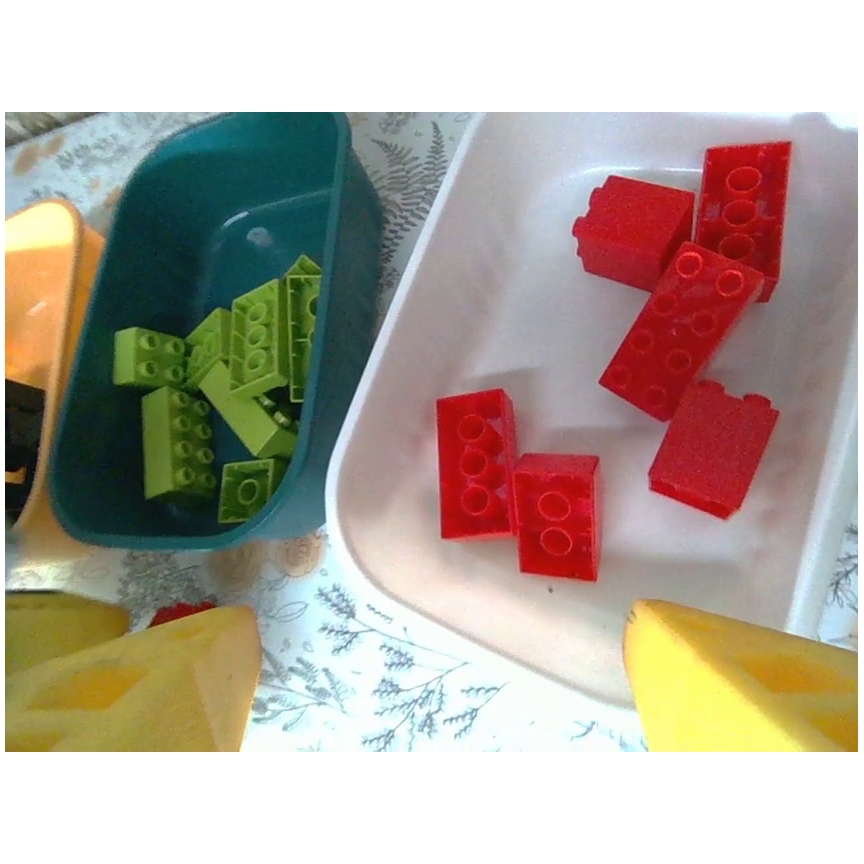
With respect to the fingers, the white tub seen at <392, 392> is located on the left.
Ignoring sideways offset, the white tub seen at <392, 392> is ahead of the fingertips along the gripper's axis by 13.7 cm.
